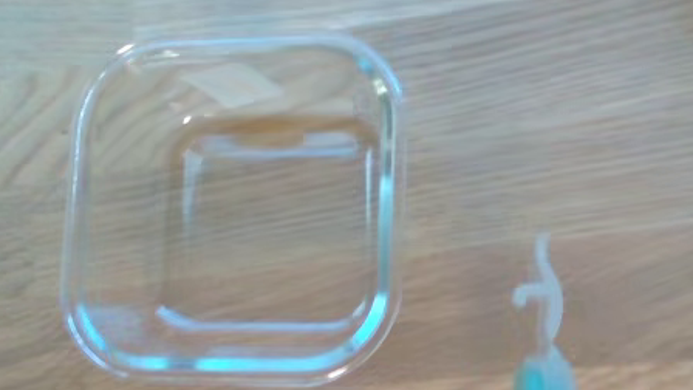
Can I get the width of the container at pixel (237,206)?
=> 0.148 meters or so.
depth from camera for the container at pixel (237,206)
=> 0.401 meters.
